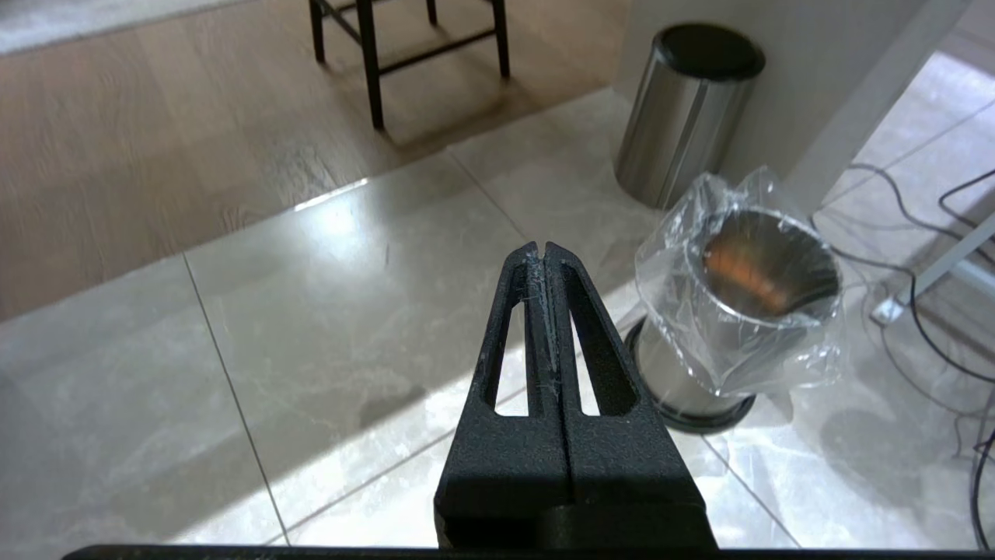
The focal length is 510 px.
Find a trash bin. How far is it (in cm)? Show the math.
Pixel: (706, 61)
Edges: (637, 94), (730, 135)
Apparent size = sqrt((730 - 637)^2 + (135 - 94)^2) = 102 px
True size ≈ 19.8 cm
Distance from the camera = focal length * true size / apparent size = 510 * 19.8 / 102 = 99.0 cm
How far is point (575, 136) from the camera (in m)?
1.300
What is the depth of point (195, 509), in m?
0.749
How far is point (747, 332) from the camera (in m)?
0.594
